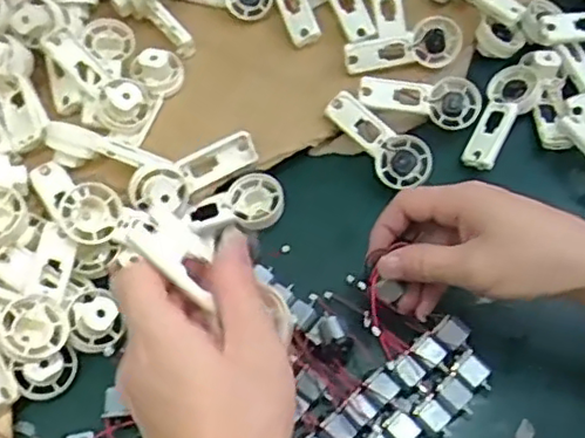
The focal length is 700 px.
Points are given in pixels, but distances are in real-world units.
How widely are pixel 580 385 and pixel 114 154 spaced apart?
1.168 ft

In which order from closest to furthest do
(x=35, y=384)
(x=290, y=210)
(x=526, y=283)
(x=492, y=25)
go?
(x=526, y=283)
(x=35, y=384)
(x=290, y=210)
(x=492, y=25)

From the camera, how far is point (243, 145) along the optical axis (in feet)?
1.66

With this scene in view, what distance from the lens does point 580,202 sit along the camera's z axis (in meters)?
0.53

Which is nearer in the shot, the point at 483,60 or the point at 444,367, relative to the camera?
the point at 444,367

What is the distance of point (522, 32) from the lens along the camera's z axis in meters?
0.57

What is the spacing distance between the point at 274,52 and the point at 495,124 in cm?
18.6

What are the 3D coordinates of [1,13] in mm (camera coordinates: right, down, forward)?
(-218, -155, 535)

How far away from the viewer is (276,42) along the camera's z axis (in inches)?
22.70

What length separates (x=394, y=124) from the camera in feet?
1.77

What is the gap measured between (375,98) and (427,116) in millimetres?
43

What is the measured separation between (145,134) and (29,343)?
172 millimetres

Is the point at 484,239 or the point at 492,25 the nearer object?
the point at 484,239

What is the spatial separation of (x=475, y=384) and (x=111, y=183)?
284 millimetres

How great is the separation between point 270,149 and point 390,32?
13.7 centimetres

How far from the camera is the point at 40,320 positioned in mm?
444

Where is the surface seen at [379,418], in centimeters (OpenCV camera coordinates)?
(5.3, 12.3, 43.0)

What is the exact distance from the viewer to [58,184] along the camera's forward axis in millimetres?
494

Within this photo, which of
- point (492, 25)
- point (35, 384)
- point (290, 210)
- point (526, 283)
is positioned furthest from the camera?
point (492, 25)

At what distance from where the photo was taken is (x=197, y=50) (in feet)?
1.83

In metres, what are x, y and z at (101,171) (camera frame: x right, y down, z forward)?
(-0.135, -0.034, 0.501)

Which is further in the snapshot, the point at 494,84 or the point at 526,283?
the point at 494,84

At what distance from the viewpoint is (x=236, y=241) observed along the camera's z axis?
34.3cm
